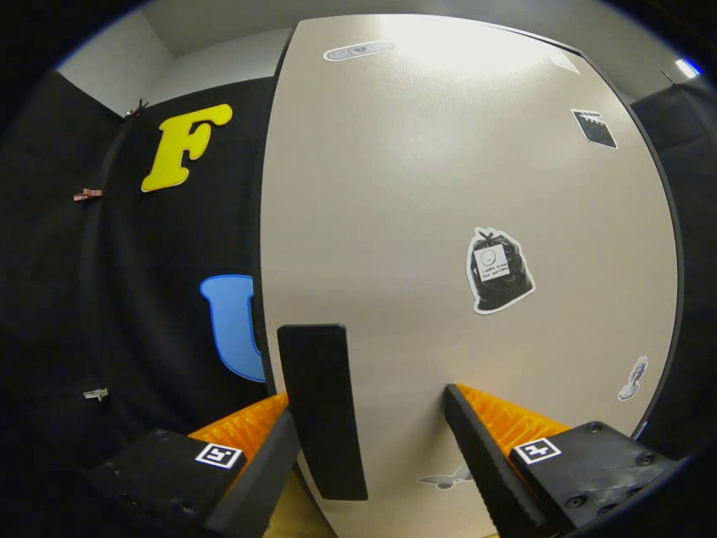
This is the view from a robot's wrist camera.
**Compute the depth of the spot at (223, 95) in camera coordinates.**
Roughly 641 millimeters from the viewpoint.

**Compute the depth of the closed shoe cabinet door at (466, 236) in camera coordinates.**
Roughly 146 millimeters from the viewpoint.

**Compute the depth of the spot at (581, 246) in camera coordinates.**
Roughly 143 millimeters from the viewpoint.

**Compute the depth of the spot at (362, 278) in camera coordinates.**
Roughly 146 millimeters from the viewpoint.

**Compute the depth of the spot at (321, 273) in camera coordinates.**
Roughly 147 millimeters from the viewpoint.

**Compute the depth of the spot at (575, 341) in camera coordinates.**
Roughly 142 millimeters from the viewpoint.

